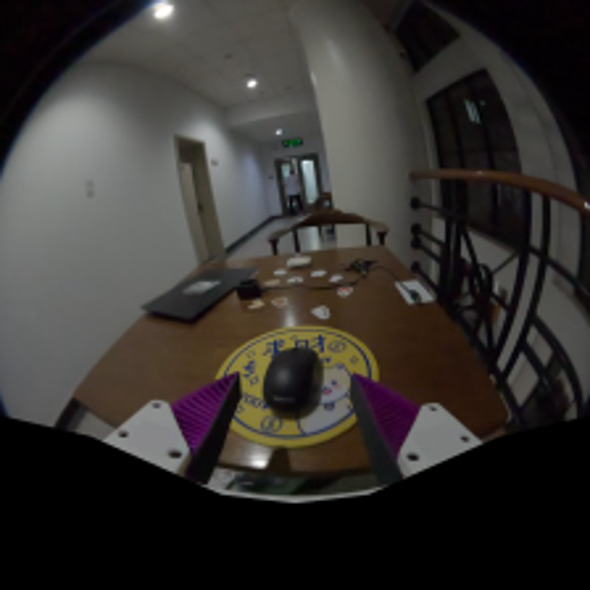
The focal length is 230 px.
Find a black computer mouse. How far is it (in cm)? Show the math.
Location: (293, 377)
Opposite edges: (264, 380), (320, 380)
Apparent size = 320 − 264 = 56 px
Actual size ≈ 6.4 cm
Depth = focal length × actual size / apparent size = 230 × 6.4 / 56 = 26.3 cm
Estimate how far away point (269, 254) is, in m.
3.611
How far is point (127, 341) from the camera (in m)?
0.422
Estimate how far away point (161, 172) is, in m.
2.126
